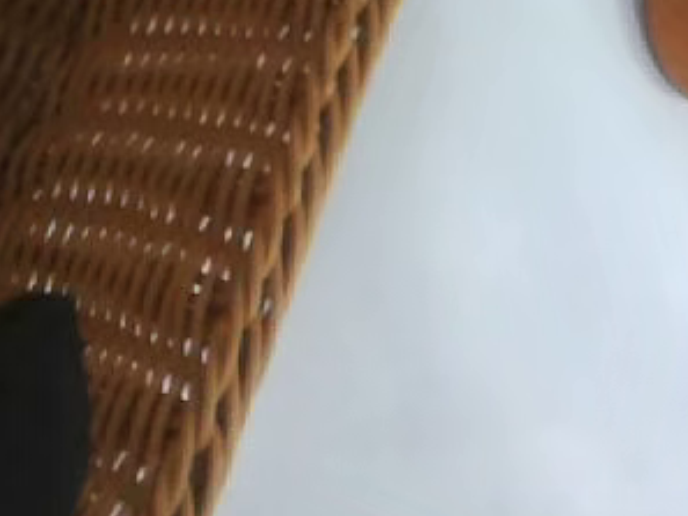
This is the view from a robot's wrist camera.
From where this photo was taken, how far away is the basket at pixel 281,93? 24.4 cm.
For point 554,290 and point 244,380, which is farther from the camera? Point 554,290.
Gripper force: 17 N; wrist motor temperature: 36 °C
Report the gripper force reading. The gripper force is 17 N.
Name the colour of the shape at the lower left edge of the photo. Black or very dark grey
distance camera point 489,466 42.6 cm.
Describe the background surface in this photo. It is a plain, smooth, pale white or light grey surface.
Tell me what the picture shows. A brown woven wicker object with a braided edge fills the left side against a pale background, with a dark shape at the lower left and part of an orange-brown object in the top right corner.
